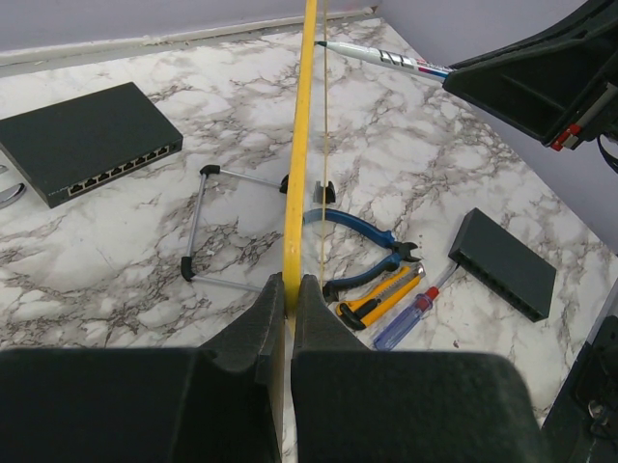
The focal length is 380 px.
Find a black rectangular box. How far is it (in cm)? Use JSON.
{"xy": [70, 147], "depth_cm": 39.1}
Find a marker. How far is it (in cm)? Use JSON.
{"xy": [391, 60], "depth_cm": 25.7}
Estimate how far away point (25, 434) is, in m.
0.03
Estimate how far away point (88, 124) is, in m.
0.41
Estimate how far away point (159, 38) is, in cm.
55.2
